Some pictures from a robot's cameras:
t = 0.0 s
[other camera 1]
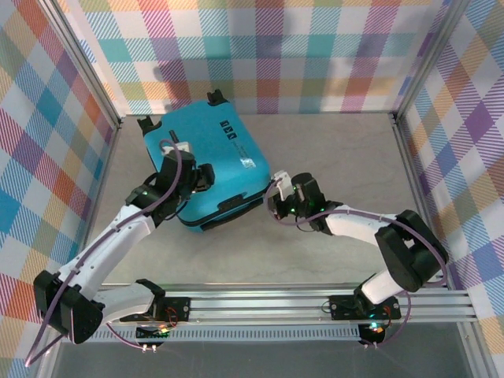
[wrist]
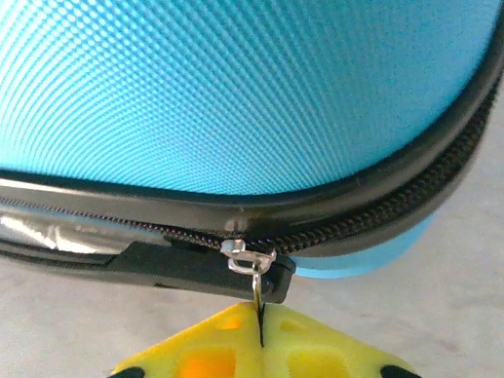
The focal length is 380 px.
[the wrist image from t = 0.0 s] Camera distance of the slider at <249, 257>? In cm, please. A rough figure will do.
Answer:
Seen from the camera, the slider at <249, 257> lies at a depth of 9 cm.
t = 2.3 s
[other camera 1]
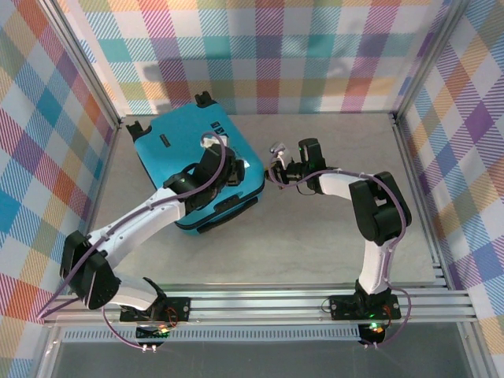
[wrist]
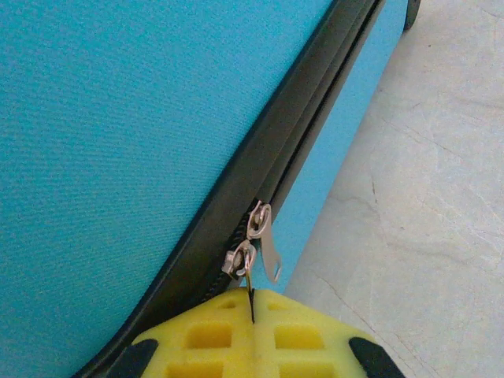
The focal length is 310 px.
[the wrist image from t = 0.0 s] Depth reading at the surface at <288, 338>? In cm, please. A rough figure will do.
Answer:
The surface at <288, 338> has a depth from the camera of 7 cm.
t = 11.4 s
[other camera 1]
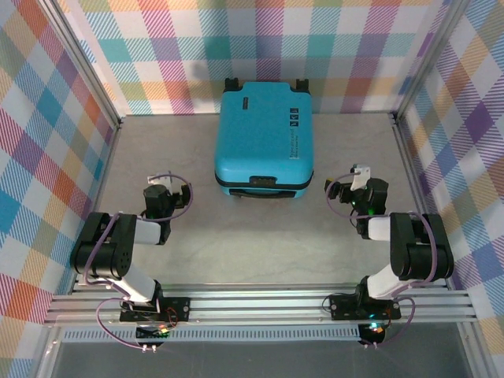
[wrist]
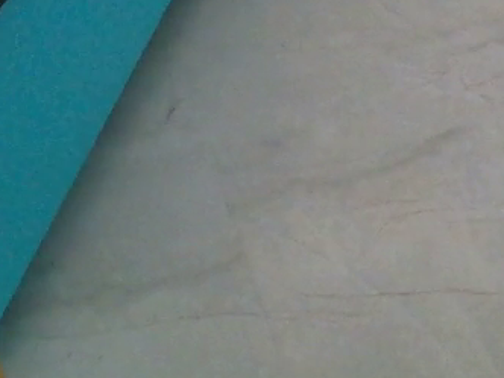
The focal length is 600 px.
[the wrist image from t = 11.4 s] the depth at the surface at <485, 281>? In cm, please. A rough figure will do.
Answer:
The surface at <485, 281> appears at a camera distance of 18 cm.
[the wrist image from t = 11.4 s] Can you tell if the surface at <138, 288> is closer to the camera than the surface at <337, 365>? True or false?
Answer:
False
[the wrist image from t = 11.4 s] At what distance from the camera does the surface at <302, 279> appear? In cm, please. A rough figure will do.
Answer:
Relative to the camera, the surface at <302, 279> sits at a depth of 20 cm.
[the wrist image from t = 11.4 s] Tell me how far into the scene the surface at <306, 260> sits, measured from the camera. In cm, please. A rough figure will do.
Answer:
Looking through the camera, the surface at <306, 260> is about 20 cm away.
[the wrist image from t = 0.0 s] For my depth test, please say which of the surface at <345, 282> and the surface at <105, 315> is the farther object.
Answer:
Of the surface at <345, 282> and the surface at <105, 315>, the one with the larger depth is the surface at <105, 315>.
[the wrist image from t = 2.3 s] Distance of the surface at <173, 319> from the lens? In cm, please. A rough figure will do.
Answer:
Relative to the camera, the surface at <173, 319> sits at a depth of 7 cm.
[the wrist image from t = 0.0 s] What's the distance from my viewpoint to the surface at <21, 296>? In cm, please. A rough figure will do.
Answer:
The surface at <21, 296> has a depth from the camera of 23 cm.
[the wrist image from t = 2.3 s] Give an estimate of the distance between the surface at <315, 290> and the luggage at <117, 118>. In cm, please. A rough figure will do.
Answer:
The direct distance between the surface at <315, 290> and the luggage at <117, 118> works out to 16 cm.
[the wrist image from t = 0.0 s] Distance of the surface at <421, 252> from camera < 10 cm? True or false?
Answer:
False
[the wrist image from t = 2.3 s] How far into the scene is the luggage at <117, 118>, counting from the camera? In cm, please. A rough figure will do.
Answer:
Measured from the camera, the luggage at <117, 118> is 5 cm away.
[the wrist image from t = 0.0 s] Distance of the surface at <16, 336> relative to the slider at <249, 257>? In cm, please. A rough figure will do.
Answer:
In the real scene, the slider at <249, 257> and the surface at <16, 336> are separated by 20 cm, point to point.
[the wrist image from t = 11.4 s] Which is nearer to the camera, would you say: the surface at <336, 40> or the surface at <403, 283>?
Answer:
Weighing the surface at <336, 40> against the surface at <403, 283> for camera distance, the nearer is the surface at <403, 283>.
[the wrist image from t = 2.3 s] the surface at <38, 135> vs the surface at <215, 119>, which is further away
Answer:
Of the two, the surface at <38, 135> and the surface at <215, 119>, the farther is the surface at <215, 119>.
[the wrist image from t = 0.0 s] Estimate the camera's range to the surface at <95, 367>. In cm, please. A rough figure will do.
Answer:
From where the picture was taken, the surface at <95, 367> is about 20 cm away.
